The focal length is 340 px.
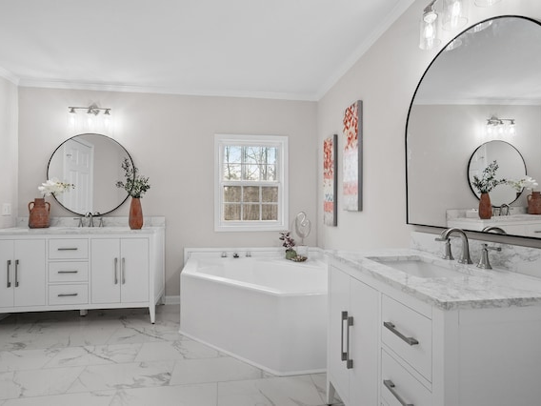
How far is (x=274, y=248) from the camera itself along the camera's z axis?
3.94 metres

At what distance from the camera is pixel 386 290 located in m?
1.33

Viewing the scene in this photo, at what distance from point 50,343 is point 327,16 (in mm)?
3318

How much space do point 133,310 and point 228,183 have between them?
1.73 metres

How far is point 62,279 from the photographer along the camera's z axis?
3.10 metres

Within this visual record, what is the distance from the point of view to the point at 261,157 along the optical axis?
13.4 ft

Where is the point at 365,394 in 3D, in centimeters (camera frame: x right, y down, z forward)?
(42, 84, 150)

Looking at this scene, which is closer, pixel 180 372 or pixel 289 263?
pixel 180 372

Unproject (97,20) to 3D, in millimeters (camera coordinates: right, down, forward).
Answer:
(-1244, -1312, 2425)

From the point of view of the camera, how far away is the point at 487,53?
156cm

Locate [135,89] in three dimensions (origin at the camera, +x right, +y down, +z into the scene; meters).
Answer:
(-1.49, -1.26, 3.74)

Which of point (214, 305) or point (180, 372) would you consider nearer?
point (180, 372)

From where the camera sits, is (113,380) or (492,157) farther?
(113,380)

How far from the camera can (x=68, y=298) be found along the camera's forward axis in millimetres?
3106

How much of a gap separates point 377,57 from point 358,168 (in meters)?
0.85

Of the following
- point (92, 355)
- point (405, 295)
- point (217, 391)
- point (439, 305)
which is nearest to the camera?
point (439, 305)

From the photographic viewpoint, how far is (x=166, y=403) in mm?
1954

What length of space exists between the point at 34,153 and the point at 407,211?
3.72 meters

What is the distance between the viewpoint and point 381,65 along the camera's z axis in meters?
2.52

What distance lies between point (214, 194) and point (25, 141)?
208cm

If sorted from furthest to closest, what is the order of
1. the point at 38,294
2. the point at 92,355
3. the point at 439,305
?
the point at 38,294 → the point at 92,355 → the point at 439,305

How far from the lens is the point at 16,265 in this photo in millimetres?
3031

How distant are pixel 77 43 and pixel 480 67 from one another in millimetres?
2891
